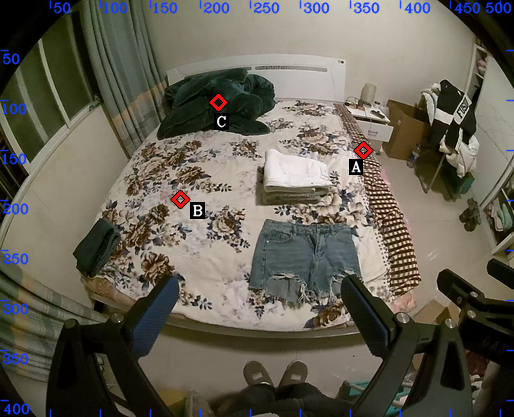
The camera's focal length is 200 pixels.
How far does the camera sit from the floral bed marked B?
99.1 centimeters

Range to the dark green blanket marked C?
122.9 centimeters

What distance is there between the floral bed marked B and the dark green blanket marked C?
77.9 centimeters

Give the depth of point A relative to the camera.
116.8 centimeters

